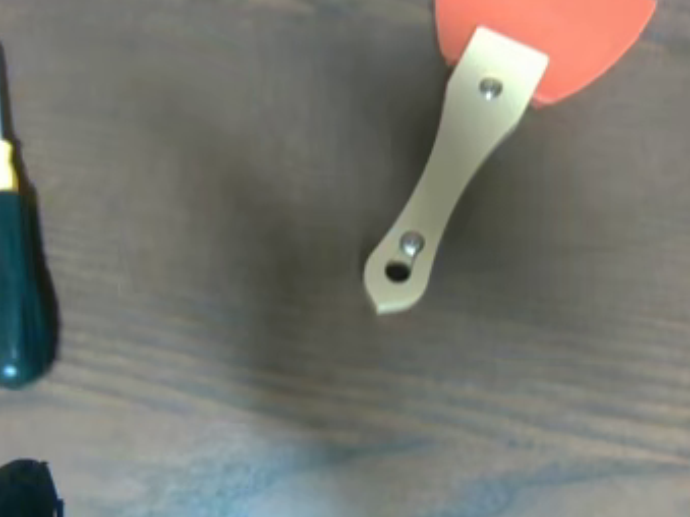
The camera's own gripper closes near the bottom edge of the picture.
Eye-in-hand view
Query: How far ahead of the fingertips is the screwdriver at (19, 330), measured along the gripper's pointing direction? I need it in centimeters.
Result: 13.6cm.
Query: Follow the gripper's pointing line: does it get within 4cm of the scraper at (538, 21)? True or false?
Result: False.
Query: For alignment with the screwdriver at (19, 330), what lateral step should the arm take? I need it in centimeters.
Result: 13.4cm to the left.
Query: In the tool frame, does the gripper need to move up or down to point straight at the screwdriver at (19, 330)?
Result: Down.
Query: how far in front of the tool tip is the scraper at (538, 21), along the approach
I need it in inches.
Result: 9.3in.
